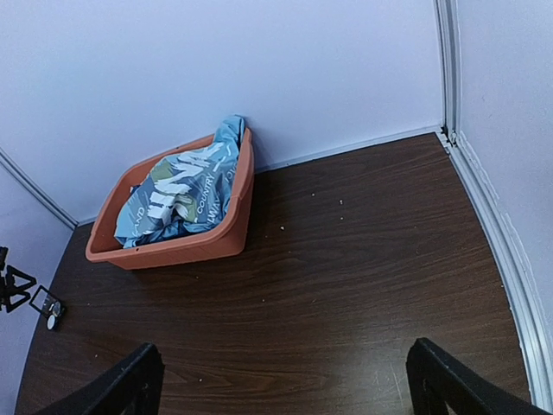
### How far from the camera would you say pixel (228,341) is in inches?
approximately 16.2 inches

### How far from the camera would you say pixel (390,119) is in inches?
approximately 21.8 inches

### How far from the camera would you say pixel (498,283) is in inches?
approximately 12.3 inches

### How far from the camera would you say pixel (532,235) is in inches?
approximately 11.5 inches

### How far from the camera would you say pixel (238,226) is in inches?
approximately 18.5 inches

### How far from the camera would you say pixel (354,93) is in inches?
approximately 20.5 inches

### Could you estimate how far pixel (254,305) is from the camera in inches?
approximately 17.2 inches

